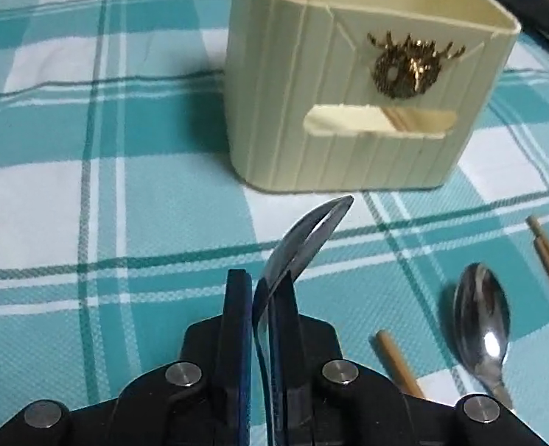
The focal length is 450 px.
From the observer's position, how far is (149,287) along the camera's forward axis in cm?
22.6

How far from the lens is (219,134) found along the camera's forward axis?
309 millimetres

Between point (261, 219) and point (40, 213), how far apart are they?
132 mm

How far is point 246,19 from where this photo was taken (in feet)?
0.715

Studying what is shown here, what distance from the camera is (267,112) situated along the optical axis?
23.9 cm

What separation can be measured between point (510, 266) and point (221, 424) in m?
0.259

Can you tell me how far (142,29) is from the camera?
1.282ft

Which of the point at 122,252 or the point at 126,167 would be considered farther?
the point at 126,167

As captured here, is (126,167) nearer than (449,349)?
No

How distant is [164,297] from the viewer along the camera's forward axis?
224mm

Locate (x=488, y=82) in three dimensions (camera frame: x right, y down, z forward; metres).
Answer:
(0.128, -0.079, 0.239)

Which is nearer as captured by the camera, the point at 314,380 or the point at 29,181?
the point at 314,380

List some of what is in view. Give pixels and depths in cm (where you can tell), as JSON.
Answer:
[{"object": "metal spoon", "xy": [301, 238]}, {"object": "cream utensil holder", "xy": [361, 77], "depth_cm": 22.2}]

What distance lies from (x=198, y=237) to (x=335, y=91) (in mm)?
109

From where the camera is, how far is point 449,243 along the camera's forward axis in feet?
0.903

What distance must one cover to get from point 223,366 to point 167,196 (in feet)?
0.657

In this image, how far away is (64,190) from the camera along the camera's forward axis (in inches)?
10.07

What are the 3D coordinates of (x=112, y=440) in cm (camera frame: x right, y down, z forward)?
(-2.3, 3.3, 5.8)
